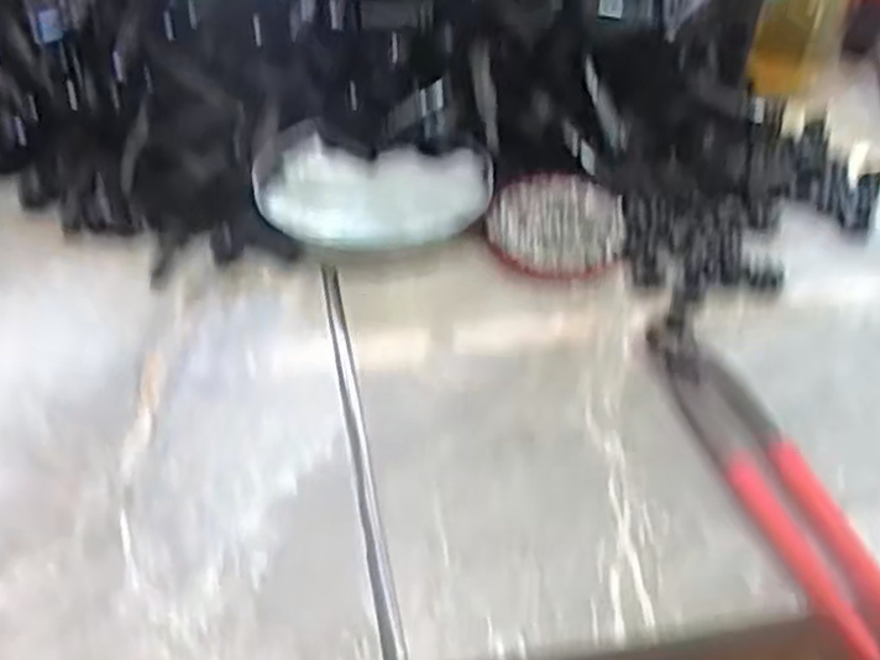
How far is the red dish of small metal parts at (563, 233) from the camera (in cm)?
54.1
